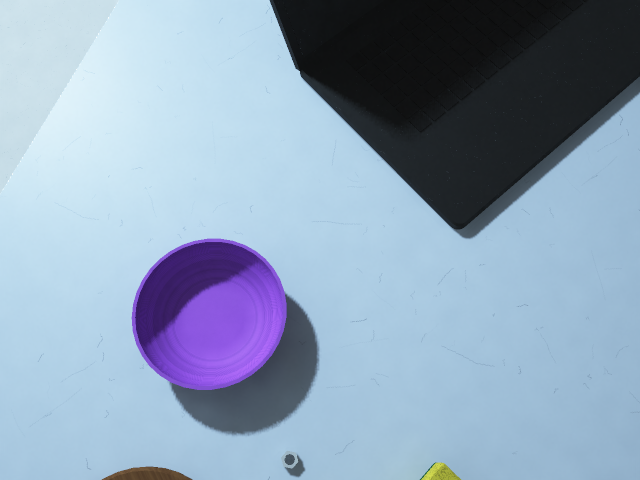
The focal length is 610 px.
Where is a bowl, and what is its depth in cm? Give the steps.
Location: (209, 314)
Edges: (132, 314), (285, 314)
Size in the image = 285 - 132 = 153 px
True size ≈ 13.0 cm
Distance from the camera = focal length × true size / size in the image = 610 × 13.0 / 153 = 51.8 cm
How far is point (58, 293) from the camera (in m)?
0.557
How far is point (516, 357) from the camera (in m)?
0.539
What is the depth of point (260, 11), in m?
0.667
